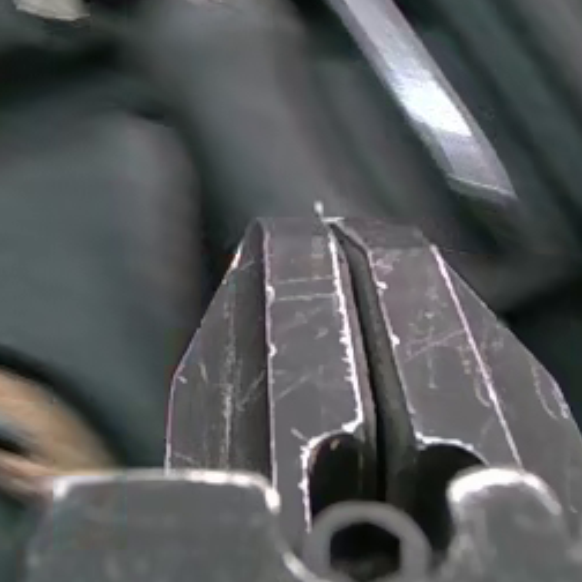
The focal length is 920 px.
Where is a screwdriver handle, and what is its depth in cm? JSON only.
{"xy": [225, 61], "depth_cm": 12.0}
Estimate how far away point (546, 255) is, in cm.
11.5
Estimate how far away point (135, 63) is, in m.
0.122
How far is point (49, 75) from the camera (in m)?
0.123
